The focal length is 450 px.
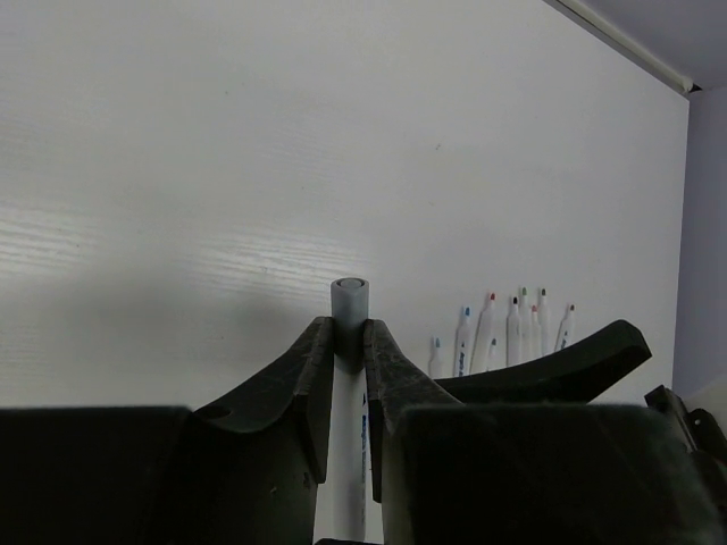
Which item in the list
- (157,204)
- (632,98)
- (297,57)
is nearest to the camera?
(157,204)

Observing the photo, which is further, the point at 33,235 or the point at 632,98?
the point at 632,98

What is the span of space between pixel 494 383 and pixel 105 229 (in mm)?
232

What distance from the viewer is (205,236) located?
11.35 inches

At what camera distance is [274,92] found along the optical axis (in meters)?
0.31

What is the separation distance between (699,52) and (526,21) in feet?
0.99

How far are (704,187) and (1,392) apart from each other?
81.6 cm

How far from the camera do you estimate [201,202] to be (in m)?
0.29

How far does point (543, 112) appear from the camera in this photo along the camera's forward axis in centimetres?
46.3

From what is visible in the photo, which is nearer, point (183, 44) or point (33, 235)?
point (33, 235)

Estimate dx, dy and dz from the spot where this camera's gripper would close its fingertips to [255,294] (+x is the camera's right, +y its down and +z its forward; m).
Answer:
(-0.071, -0.005, 0.157)

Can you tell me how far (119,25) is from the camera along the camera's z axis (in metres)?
0.26

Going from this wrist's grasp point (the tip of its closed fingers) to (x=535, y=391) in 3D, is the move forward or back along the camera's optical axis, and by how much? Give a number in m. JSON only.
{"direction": "forward", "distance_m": 0.046}

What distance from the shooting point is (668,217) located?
1.966 feet

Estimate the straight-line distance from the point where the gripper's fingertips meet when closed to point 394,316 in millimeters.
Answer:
220

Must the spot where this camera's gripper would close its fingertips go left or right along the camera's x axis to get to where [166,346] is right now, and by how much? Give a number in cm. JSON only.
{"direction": "left", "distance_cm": 12.0}

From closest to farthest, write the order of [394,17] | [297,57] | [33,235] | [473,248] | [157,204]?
[33,235]
[157,204]
[297,57]
[394,17]
[473,248]

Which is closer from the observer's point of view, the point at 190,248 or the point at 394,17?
the point at 190,248

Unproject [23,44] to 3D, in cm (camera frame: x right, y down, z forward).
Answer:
(-18.5, -12.6, 23.8)

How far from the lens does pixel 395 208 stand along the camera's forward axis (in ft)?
1.20

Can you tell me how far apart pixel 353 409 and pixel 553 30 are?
0.49 meters

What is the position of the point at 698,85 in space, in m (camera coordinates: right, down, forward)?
(0.491, -0.286, 0.652)

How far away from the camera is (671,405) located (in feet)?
0.55

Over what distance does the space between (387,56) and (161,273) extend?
0.805 ft

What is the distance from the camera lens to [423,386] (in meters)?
0.09

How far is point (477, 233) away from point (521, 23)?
0.23 metres

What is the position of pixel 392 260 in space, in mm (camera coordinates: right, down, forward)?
(21, -15, 365)
